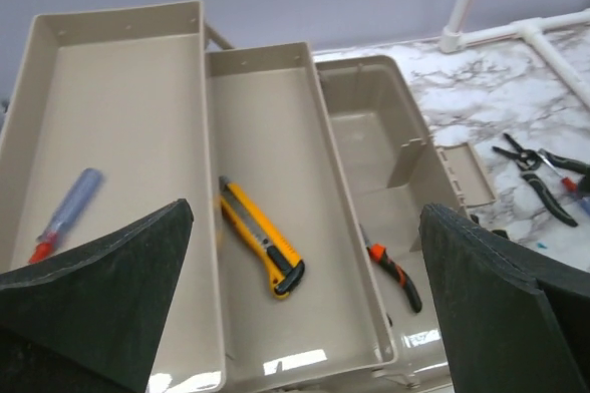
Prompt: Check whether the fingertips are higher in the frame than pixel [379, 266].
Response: Yes.

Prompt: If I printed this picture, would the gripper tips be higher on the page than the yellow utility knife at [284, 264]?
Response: Yes.

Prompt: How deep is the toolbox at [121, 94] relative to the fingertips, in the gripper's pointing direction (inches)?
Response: Depth-wise, along the approach, the toolbox lies in front of the fingers by 8.9 inches.

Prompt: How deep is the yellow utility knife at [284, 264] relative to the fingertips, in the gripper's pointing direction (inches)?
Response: Depth-wise, along the approach, the yellow utility knife lies in front of the fingers by 3.0 inches.

